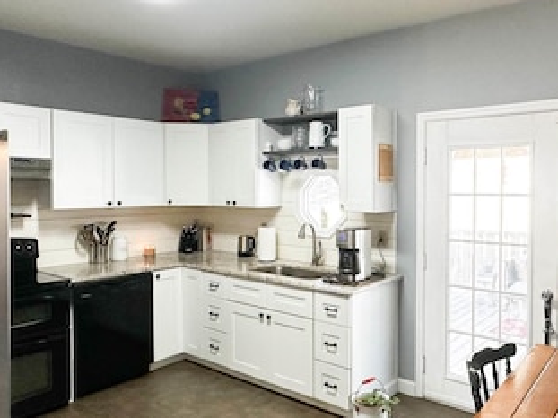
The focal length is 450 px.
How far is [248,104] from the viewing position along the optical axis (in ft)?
15.0

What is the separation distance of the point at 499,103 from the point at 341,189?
1.28 metres

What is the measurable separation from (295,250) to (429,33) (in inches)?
85.0

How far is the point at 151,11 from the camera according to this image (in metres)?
3.28

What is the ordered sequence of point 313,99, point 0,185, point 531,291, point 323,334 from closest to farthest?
point 0,185 → point 531,291 → point 323,334 → point 313,99

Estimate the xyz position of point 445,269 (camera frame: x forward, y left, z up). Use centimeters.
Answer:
(312, -122, -44)

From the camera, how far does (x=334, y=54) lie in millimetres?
3760

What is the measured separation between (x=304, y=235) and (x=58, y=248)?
2.08 metres

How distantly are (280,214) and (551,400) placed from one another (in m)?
2.97

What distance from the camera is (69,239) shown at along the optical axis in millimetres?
4333

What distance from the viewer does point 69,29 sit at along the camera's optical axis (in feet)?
12.4

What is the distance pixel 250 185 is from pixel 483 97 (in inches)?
84.7

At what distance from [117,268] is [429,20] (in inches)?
127

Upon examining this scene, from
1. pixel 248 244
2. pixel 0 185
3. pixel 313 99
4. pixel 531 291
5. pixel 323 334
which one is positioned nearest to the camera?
pixel 0 185

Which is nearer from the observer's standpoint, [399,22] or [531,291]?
[531,291]

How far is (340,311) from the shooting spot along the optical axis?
3.07m

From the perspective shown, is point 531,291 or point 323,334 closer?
point 531,291

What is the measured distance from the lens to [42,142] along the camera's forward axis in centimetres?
384

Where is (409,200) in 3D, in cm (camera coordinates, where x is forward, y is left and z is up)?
(331, -101, 7)

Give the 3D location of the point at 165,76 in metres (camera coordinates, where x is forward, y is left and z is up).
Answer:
(4.86, 1.08, 1.35)

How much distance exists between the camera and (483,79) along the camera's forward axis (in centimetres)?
288

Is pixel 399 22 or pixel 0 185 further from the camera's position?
pixel 399 22

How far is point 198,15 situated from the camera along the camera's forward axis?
330cm
